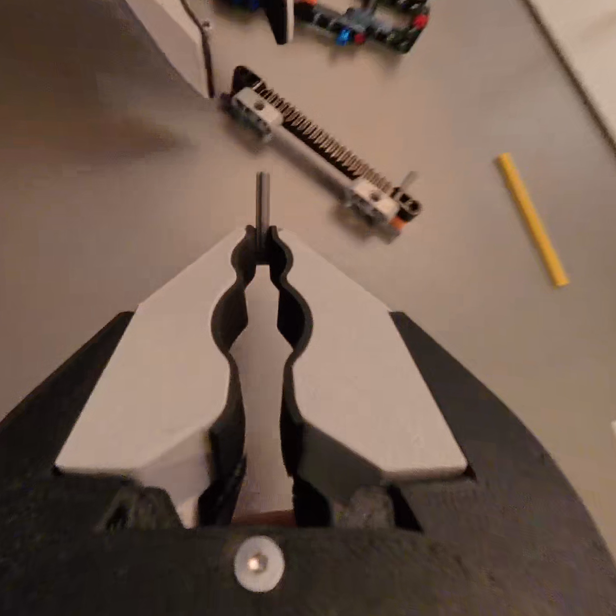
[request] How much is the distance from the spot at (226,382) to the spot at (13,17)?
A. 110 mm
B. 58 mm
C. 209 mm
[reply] C
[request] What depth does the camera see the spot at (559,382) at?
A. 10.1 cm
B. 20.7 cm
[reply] B
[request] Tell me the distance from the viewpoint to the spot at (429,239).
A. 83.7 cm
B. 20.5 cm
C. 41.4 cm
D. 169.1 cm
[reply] B
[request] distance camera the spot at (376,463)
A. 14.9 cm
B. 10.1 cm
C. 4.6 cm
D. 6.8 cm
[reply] D
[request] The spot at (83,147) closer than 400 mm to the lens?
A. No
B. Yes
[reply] B
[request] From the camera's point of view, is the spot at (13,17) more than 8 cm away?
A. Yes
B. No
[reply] A
